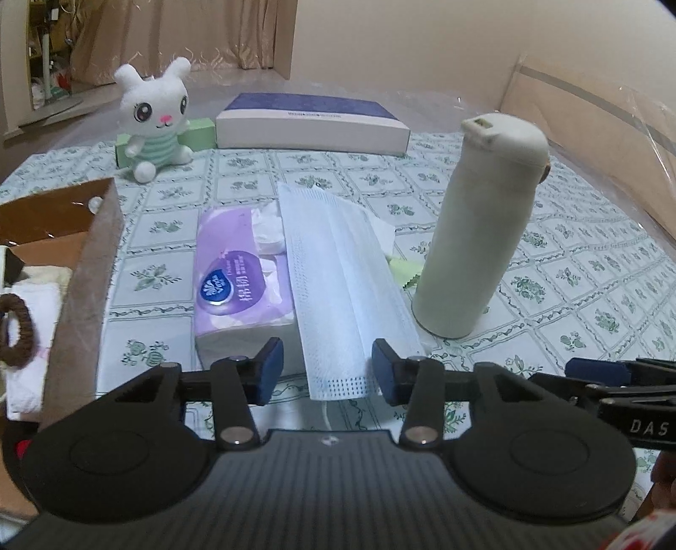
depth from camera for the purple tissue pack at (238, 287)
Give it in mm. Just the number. 181
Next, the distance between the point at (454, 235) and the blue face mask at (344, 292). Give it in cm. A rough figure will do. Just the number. 9
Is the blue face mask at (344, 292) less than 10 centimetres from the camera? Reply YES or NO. NO
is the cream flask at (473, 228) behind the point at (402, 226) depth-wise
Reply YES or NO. NO
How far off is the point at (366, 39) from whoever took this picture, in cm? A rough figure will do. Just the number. 111
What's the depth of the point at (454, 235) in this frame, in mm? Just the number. 211
